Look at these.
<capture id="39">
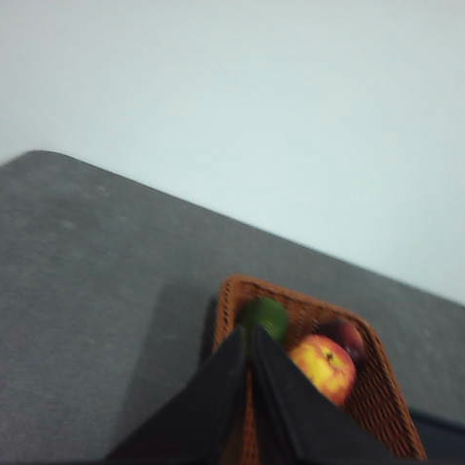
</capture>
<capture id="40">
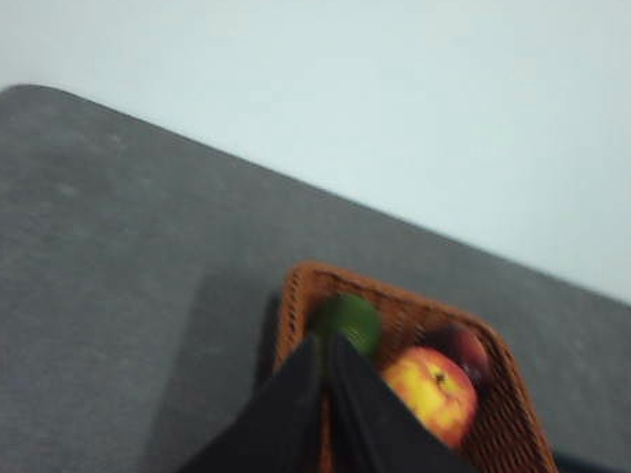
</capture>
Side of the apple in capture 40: right.
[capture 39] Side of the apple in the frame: right.
